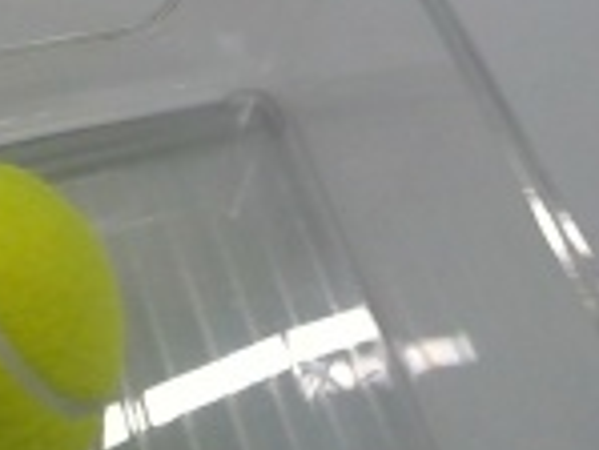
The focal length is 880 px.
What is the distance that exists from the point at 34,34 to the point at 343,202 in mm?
92

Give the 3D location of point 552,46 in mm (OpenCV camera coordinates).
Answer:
(75, -54, 264)

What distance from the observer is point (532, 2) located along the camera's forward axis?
10.66 inches

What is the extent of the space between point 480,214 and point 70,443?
0.411ft

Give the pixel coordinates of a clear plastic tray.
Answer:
(508, 194)

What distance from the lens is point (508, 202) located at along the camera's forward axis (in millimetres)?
233

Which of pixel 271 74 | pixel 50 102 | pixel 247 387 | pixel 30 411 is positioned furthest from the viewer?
pixel 271 74

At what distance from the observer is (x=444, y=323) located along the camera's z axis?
0.212m

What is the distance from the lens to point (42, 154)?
0.206m

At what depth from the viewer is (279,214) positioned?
0.704ft

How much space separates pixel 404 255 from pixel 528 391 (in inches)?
1.65

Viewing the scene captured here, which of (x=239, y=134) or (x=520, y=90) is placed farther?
(x=520, y=90)

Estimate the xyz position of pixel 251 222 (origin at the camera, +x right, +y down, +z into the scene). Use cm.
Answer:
(-1.2, -0.1, 21.2)

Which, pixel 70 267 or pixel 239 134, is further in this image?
pixel 239 134

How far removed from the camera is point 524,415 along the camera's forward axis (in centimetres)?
20.6

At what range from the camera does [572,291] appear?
22.5cm

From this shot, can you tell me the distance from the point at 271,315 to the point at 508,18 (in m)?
0.126

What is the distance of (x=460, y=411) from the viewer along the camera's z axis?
0.666 feet
